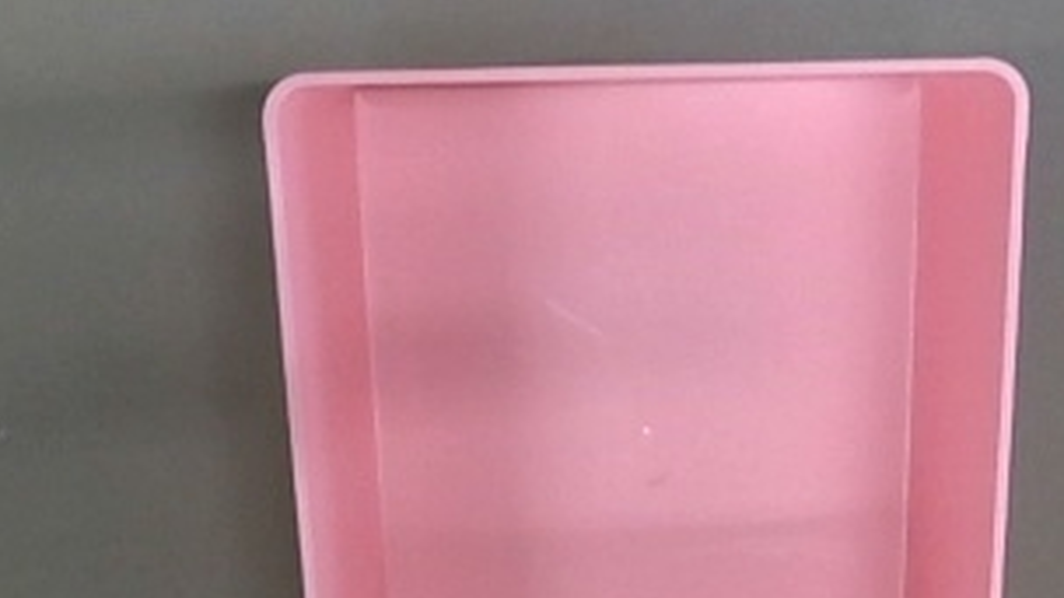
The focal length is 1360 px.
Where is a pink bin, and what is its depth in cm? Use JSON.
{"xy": [649, 337], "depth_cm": 54.6}
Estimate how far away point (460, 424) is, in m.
0.55
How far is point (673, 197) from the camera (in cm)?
53.2
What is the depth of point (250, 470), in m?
0.56
